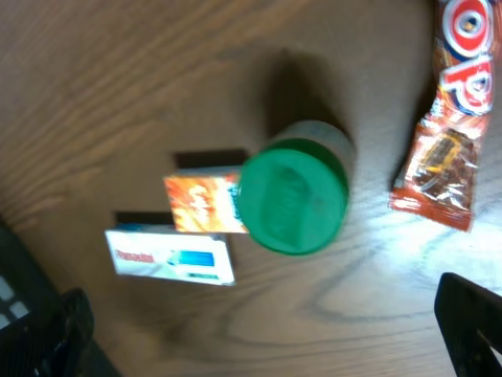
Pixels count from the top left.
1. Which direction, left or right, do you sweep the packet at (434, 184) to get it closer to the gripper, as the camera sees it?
left
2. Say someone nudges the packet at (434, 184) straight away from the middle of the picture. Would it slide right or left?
right
